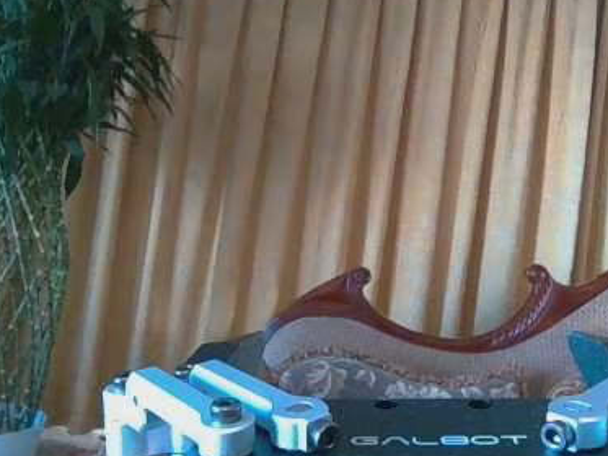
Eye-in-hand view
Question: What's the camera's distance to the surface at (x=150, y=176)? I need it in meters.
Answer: Around 2.66 metres.

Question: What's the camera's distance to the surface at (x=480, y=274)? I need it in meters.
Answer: Around 2.52 metres.

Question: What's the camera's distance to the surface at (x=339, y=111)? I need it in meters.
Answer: Around 2.57 metres.

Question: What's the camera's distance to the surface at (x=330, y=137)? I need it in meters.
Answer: Around 2.58 metres.

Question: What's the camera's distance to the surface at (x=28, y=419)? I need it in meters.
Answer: Around 2.07 metres.

